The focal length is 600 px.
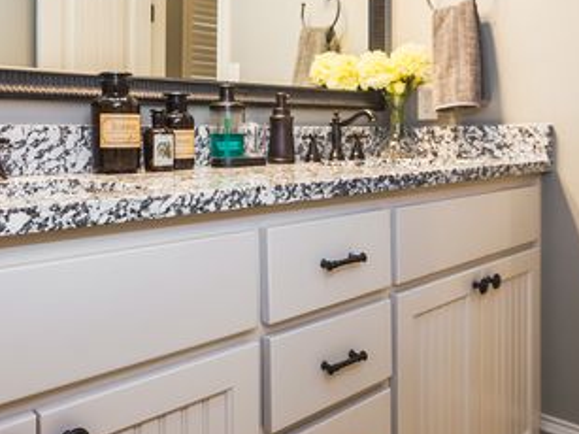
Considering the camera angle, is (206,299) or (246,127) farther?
(246,127)

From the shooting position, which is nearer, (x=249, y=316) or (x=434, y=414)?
(x=249, y=316)

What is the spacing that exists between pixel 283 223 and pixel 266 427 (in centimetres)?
31

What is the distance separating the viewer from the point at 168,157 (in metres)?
1.24

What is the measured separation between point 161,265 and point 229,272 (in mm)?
116

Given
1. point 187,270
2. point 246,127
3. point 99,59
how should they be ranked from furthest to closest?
point 246,127 → point 99,59 → point 187,270

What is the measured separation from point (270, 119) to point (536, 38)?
75 cm

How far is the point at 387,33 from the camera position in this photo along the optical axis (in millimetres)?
1908

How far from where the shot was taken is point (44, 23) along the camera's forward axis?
113 centimetres

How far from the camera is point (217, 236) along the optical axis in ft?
2.74

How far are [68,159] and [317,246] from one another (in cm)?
53

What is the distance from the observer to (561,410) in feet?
5.65

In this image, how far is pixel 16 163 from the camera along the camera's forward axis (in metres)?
1.08

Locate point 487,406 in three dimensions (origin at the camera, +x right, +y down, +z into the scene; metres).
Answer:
(0.44, 0.42, 1.43)

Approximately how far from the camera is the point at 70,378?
680mm

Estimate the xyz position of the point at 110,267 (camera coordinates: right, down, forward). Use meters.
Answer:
(-0.22, 0.06, 0.71)

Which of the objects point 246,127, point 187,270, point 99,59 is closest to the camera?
point 187,270

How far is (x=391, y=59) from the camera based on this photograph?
1.66m

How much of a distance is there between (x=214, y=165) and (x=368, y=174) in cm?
45

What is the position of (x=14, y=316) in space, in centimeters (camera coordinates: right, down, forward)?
(-30, 11, 63)

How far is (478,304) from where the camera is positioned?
4.53 feet

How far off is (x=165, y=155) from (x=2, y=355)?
67cm

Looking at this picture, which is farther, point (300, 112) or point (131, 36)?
point (300, 112)
